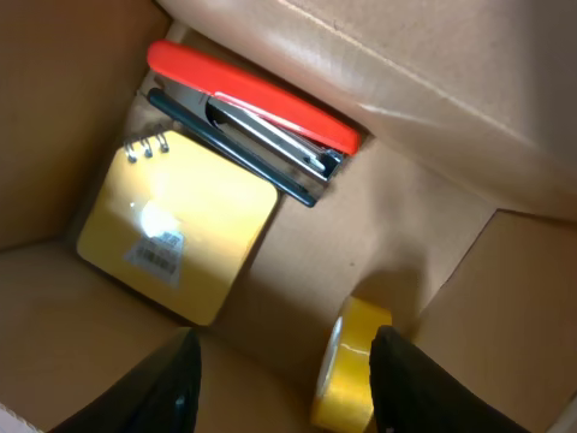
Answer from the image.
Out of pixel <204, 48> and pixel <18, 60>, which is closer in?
pixel <18, 60>
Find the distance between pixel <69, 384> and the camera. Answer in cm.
12.8
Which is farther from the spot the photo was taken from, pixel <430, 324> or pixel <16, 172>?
pixel <430, 324>
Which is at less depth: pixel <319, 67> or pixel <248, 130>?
pixel <319, 67>
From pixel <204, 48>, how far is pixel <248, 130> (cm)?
4.9
